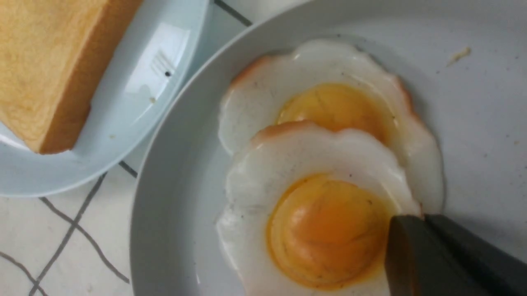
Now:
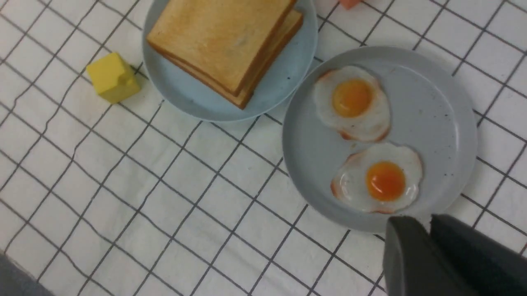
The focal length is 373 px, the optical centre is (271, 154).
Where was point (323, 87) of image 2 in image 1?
[243, 110]
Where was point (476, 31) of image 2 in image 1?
out of view
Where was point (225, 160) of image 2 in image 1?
[49, 261]
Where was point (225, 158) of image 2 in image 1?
[48, 256]
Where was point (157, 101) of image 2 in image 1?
out of view
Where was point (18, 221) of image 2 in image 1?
out of view
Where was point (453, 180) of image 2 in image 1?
out of view
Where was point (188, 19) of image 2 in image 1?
out of view
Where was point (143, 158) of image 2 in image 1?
out of view
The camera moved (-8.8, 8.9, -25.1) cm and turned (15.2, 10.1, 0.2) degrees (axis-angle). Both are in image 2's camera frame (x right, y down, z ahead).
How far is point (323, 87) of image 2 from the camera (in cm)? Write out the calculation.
In image 1: (243, 110)
Lens distortion: small
Without the rotation = (243, 110) rotated by (-15.2, -10.1, -0.2) degrees = (175, 210)
Parallax in x = 175 − 323 = -148 px
Pixels from centre = 175 − 271 = -96 px
Depth = (focal length × move right − pixels from centre × move ahead) / parallax = (373 × (-8.8) − (-96) × (-25.1)) / (-148) = (-3282.4 − 2409.6) / (-148) = -5692 / (-148) = 38.5 cm
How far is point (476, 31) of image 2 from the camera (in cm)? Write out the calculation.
In image 1: out of view, so can't triangulate
Estimated depth ≈ 39.0 cm
